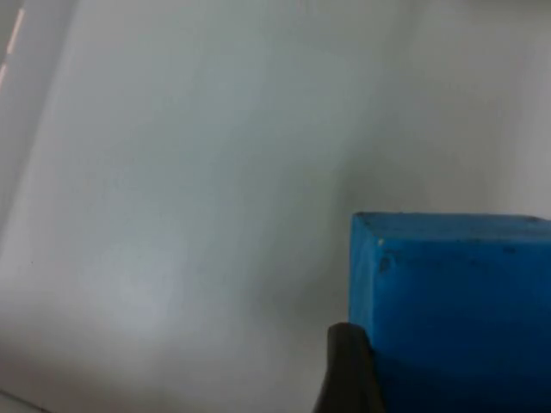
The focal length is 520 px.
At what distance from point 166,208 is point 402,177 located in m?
0.089

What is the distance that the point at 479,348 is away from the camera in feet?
0.327

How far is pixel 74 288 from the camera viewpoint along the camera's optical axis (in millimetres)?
203

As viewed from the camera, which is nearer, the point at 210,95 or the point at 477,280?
the point at 477,280

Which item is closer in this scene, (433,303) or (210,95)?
(433,303)

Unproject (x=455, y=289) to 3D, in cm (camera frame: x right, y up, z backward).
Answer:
(3.4, -1.3, -9.9)

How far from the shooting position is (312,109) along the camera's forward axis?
0.196m

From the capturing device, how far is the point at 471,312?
9.9 cm

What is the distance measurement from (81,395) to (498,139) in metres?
0.177

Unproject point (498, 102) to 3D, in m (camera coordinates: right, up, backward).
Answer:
(0.078, 0.041, -0.183)

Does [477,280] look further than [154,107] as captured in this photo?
No

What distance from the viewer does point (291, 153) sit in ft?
0.645

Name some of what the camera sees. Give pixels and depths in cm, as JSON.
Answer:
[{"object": "block", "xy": [452, 310], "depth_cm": 10.0}]

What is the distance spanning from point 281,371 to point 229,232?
0.054 meters

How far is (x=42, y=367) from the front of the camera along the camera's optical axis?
0.202m

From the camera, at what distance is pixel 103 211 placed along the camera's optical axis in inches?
8.05

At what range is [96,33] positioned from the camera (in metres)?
0.209

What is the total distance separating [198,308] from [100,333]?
0.040 m
